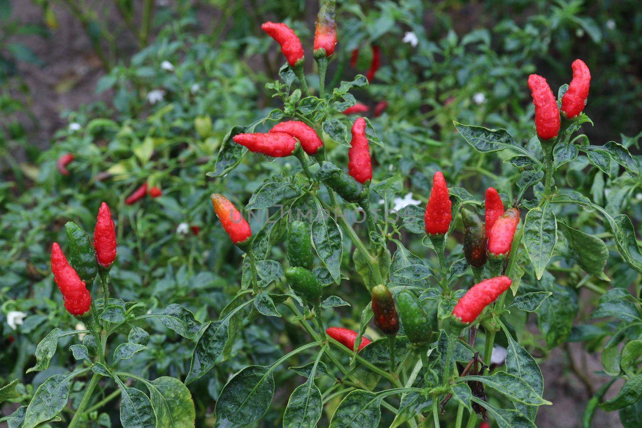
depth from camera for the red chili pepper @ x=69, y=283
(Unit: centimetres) 45.5 centimetres
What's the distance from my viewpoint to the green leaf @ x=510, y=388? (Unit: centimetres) 44.3 centimetres
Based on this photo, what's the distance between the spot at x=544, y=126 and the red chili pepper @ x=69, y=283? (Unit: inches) 9.9 inches
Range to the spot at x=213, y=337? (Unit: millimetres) 489 millimetres
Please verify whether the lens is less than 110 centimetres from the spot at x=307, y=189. Yes
